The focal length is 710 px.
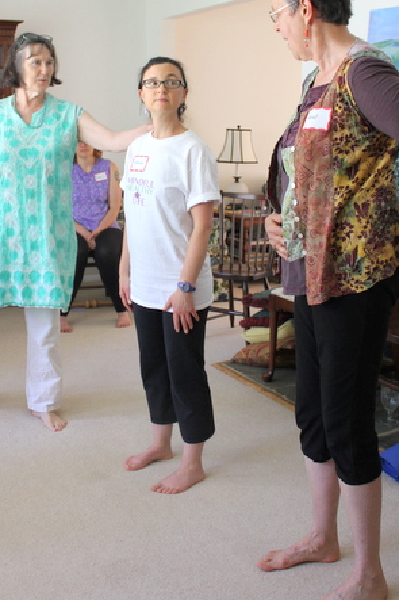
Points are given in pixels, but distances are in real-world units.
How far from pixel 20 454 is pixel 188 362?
90 cm

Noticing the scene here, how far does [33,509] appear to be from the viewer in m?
2.41

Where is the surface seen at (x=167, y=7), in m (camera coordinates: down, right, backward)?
(-2.35, -0.26, -5.58)

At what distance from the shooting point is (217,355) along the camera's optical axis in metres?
4.12

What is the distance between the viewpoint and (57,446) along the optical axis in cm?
289

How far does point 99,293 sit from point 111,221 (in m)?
1.02

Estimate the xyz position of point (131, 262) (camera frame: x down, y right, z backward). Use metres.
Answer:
(-0.13, -0.23, -2.42)

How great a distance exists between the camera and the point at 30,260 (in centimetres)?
286

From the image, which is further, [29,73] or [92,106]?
[92,106]

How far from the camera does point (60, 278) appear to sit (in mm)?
2875

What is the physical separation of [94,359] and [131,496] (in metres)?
1.59

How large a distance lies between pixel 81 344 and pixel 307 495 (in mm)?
2130

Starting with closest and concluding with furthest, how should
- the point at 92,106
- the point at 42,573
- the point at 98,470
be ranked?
the point at 42,573 → the point at 98,470 → the point at 92,106

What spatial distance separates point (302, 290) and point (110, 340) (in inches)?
111

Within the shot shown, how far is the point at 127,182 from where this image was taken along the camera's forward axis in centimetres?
233

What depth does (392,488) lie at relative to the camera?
8.50 feet

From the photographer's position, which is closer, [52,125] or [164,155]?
[164,155]

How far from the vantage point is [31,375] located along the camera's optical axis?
3093mm

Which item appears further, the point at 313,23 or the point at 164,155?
the point at 164,155

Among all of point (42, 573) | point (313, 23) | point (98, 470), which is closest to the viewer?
point (313, 23)

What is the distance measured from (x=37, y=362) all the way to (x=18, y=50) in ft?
4.21

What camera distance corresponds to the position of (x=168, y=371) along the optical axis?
2.49 metres

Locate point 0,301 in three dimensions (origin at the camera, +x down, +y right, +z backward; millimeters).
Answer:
(5, -805, -2881)
